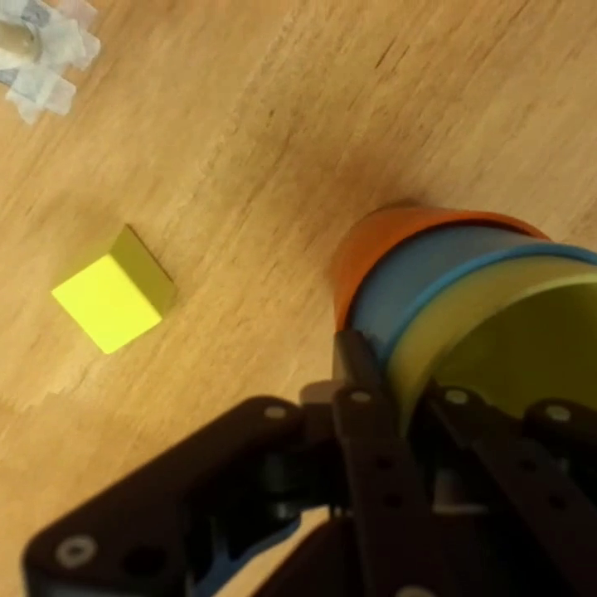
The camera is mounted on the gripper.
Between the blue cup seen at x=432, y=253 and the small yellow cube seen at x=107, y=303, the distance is 5 inches.
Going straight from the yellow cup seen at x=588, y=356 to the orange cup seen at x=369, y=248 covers 3 inches.
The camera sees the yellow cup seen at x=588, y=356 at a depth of 7 inches.
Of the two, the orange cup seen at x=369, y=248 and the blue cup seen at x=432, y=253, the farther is the orange cup.
